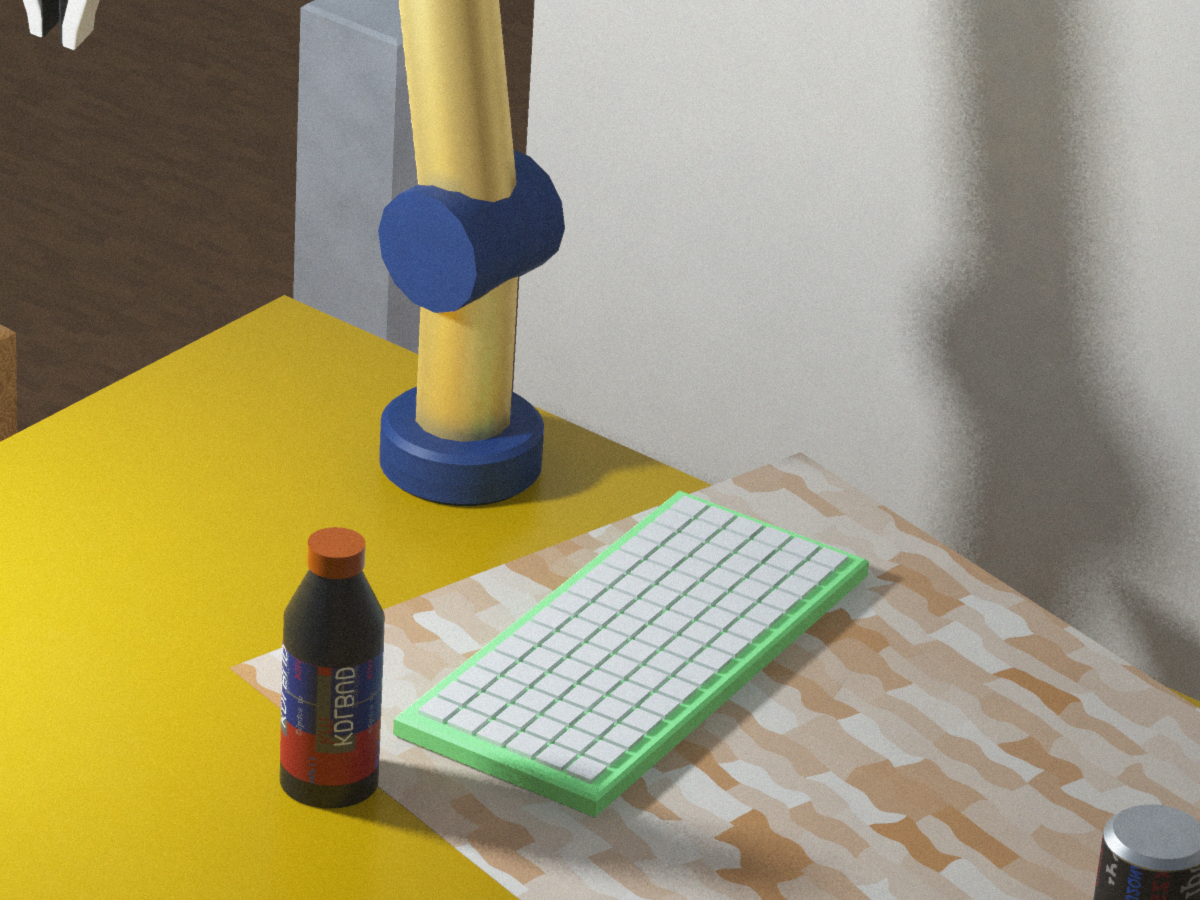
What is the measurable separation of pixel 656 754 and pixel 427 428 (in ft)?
1.048

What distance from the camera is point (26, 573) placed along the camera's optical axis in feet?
8.049

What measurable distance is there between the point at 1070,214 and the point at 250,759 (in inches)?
26.88

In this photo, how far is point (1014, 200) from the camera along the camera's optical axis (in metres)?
2.697

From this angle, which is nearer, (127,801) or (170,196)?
(127,801)

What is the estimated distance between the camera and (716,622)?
2419 millimetres

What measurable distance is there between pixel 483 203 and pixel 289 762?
1.241 ft

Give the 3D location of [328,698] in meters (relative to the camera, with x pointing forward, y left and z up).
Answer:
(2.235, 0.142, -0.130)

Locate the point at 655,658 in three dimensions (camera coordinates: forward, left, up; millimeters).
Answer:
(2383, -31, -116)

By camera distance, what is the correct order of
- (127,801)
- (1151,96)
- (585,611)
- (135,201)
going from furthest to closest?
(135,201) > (1151,96) > (585,611) > (127,801)

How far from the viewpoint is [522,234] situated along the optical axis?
2.481 metres

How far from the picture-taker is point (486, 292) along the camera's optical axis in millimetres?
2488

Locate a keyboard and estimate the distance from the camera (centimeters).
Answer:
[631, 652], 238.7 centimeters

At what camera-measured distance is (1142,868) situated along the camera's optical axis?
80.52 inches

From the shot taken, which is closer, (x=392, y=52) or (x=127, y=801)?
(x=127, y=801)

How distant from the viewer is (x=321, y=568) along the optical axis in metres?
2.210

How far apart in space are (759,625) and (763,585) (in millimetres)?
43

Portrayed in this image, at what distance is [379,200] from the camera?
3.648 m
